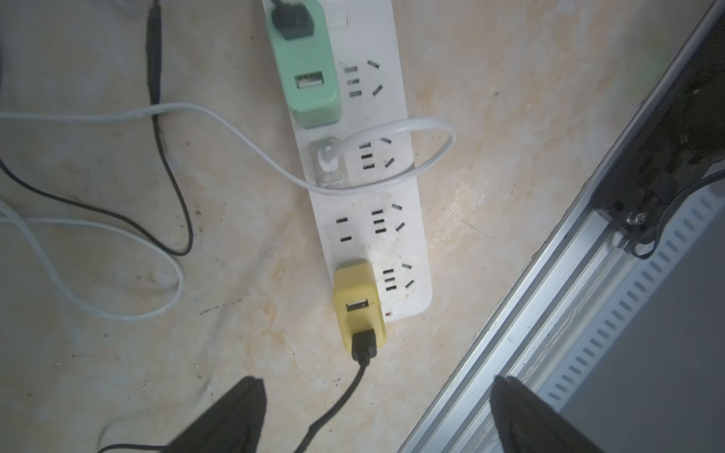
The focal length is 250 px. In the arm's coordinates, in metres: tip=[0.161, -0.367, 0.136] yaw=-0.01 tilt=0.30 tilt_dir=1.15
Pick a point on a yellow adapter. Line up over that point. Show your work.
Yellow adapter: pixel (358, 302)
Where the gripper would land: (353, 304)
Offset right in the picture ≈ 0.003 m
Offset up in the picture ≈ 0.000 m
Picture right, in the arm's axes = (cos(yaw), sin(yaw)) = (cos(-0.01), sin(-0.01)) = (1.000, -0.010)
Picture up, in the arm's axes = (-sin(yaw), cos(yaw)) = (0.010, 1.000)
Move = offset right × picture right + offset up × picture up = 0.003 × (1.000, -0.010) + 0.000 × (0.010, 1.000) = (0.003, 0.000) m
Goal = tip + move = (0.161, -0.367) + (0.003, 0.000) = (0.164, -0.367) m
Distance to move = √(0.003² + 0.000²) = 0.003 m
Lined up before moving (within 0.02 m)? 0.003 < 0.02, so yes
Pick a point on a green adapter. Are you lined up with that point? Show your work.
Green adapter: pixel (310, 71)
Where the gripper would land: (353, 304)
Offset right in the picture ≈ -0.019 m
Offset up in the picture ≈ 0.112 m
Picture right, in the arm's axes = (cos(yaw), sin(yaw)) = (cos(-0.01), sin(-0.01)) = (1.000, -0.010)
Picture up, in the arm's axes = (-sin(yaw), cos(yaw)) = (0.010, 1.000)
Move = offset right × picture right + offset up × picture up = -0.019 × (1.000, -0.010) + 0.112 × (0.010, 1.000) = (-0.018, 0.112) m
Goal = tip + move = (0.161, -0.367) + (-0.018, 0.112) = (0.143, -0.255) m
Distance to move = √((-0.018)² + 0.112²) = 0.113 m
Lined up (within 0.02 m)? 0.113 ≥ 0.02, so no
